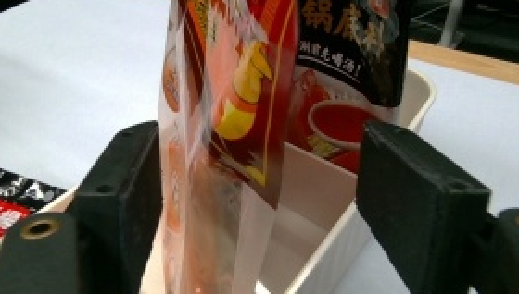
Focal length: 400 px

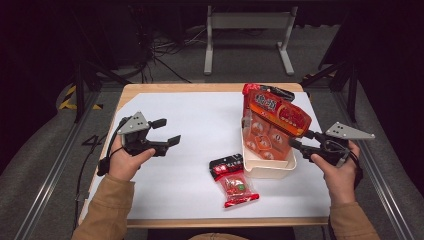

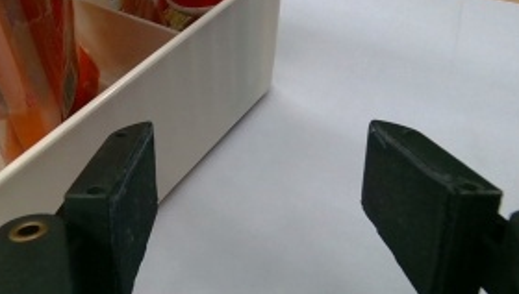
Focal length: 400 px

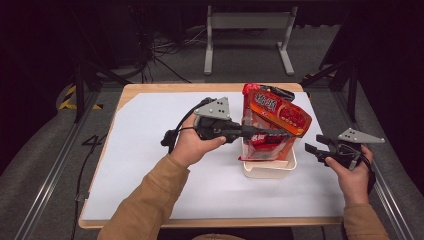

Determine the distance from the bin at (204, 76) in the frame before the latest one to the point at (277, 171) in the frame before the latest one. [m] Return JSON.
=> {"answer_m": 0.072}
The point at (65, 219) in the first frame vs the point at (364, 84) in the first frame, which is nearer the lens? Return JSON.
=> {"answer": "point at (65, 219) in the first frame"}
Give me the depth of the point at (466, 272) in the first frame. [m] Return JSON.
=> {"answer_m": 0.077}
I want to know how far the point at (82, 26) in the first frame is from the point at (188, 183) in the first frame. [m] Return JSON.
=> {"answer_m": 0.494}
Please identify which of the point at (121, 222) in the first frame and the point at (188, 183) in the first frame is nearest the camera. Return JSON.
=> {"answer": "point at (121, 222) in the first frame"}
